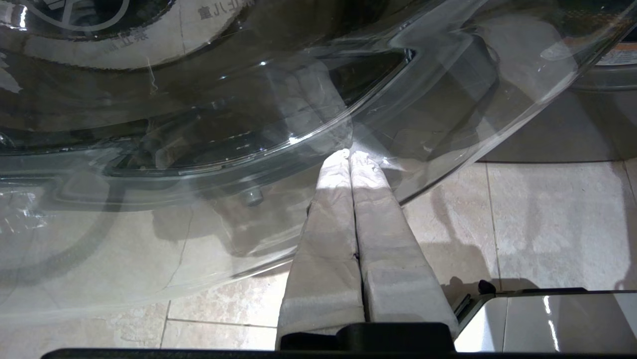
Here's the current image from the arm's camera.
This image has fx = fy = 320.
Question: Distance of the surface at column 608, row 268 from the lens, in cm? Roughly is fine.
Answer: I'd say 68 centimetres.

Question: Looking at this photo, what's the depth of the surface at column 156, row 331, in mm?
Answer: Somewhere near 624 millimetres.

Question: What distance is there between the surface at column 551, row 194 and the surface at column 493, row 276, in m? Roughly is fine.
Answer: It's about 0.25 metres.

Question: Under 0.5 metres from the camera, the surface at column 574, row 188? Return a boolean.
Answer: false

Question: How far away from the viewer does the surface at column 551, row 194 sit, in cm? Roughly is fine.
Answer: Approximately 74 centimetres.

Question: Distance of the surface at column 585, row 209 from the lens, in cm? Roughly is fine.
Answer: 73 centimetres from the camera.

